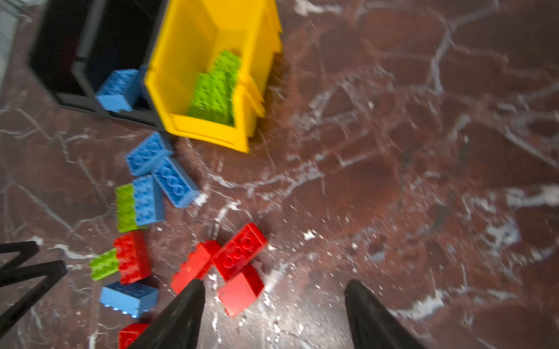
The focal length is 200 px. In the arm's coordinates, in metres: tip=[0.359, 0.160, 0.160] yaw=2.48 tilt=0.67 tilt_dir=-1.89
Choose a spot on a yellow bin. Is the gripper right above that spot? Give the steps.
Yellow bin: pixel (206, 27)
Going straight down, the gripper lands at: (306, 241)
Offset right in the image: about -0.127 m
Offset up in the image: about 0.271 m
Image right, in the arm's axes = (cos(yaw), sin(yaw)) = (cos(2.48), sin(2.48)) = (-0.789, 0.614)
Image up, in the arm's axes = (-sin(yaw), cos(yaw)) = (-0.614, -0.789)
Move = offset right * image right + offset up * image up = -0.127 * (-0.789, 0.614) + 0.271 * (-0.614, -0.789) = (-0.066, -0.292) m
Target = tip + move = (0.359, 0.160) + (-0.066, -0.292) = (0.293, -0.132) m
Distance to move = sqrt((-0.066)^2 + (-0.292)^2) = 0.299 m
Lined up (within 0.02 m)? 0.299 >= 0.02, so no
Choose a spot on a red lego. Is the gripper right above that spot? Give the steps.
Red lego: pixel (134, 268)
Going straight down, the gripper lands at: (306, 241)
Offset right in the image: about -0.235 m
Offset up in the image: about -0.041 m
Image right, in the arm's axes = (cos(yaw), sin(yaw)) = (cos(2.48), sin(2.48)) = (-0.789, 0.614)
Image up, in the arm's axes = (-sin(yaw), cos(yaw)) = (-0.614, -0.789)
Move = offset right * image right + offset up * image up = -0.235 * (-0.789, 0.614) + (-0.041) * (-0.614, -0.789) = (0.211, -0.112) m
Target = tip + move = (0.359, 0.160) + (0.211, -0.112) = (0.570, 0.048) m
Distance to move = sqrt(0.211^2 + (-0.112)^2) = 0.239 m
Lined up (within 0.02 m)? 0.239 >= 0.02, so no
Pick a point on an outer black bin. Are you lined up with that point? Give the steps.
Outer black bin: pixel (117, 42)
Going straight down, the gripper lands at: (306, 241)
Offset right in the image: about -0.261 m
Offset up in the image: about 0.259 m
Image right, in the arm's axes = (cos(yaw), sin(yaw)) = (cos(2.48), sin(2.48)) = (-0.789, 0.614)
Image up, in the arm's axes = (-sin(yaw), cos(yaw)) = (-0.614, -0.789)
Move = offset right * image right + offset up * image up = -0.261 * (-0.789, 0.614) + 0.259 * (-0.614, -0.789) = (0.047, -0.365) m
Target = tip + move = (0.359, 0.160) + (0.047, -0.365) = (0.406, -0.205) m
Distance to move = sqrt(0.047^2 + (-0.365)^2) = 0.368 m
Lined up (within 0.02 m)? 0.368 >= 0.02, so no
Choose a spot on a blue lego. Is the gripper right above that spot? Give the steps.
Blue lego: pixel (132, 298)
Going straight down, the gripper lands at: (306, 241)
Offset right in the image: about -0.221 m
Offset up in the image: about -0.072 m
Image right, in the arm's axes = (cos(yaw), sin(yaw)) = (cos(2.48), sin(2.48)) = (-0.789, 0.614)
Image up, in the arm's axes = (-sin(yaw), cos(yaw)) = (-0.614, -0.789)
Move = offset right * image right + offset up * image up = -0.221 * (-0.789, 0.614) + (-0.072) * (-0.614, -0.789) = (0.219, -0.079) m
Target = tip + move = (0.359, 0.160) + (0.219, -0.079) = (0.578, 0.081) m
Distance to move = sqrt(0.219^2 + (-0.079)^2) = 0.233 m
Lined up (within 0.02 m)? 0.233 >= 0.02, so no
